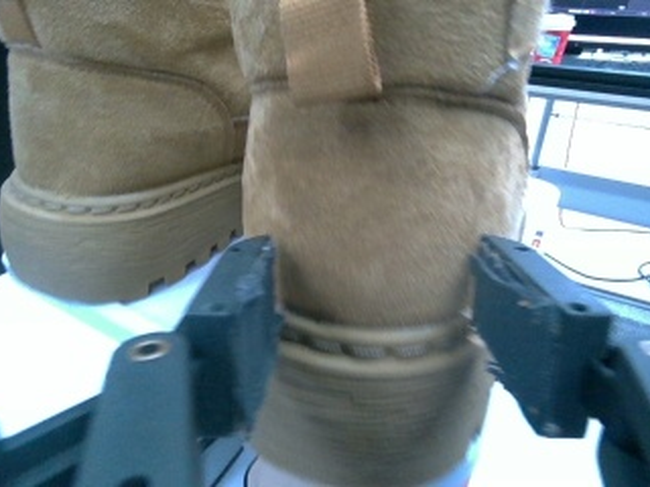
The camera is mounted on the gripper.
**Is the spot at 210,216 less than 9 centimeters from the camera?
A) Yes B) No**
B)

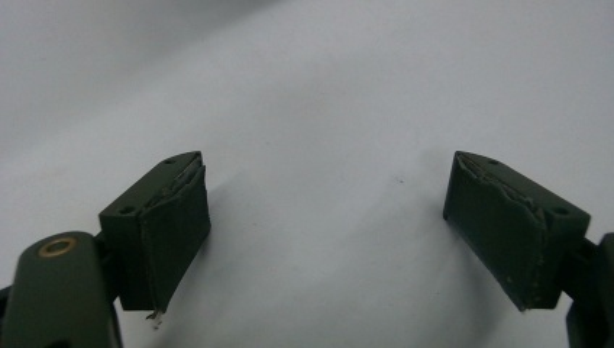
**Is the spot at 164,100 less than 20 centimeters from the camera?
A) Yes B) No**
A)

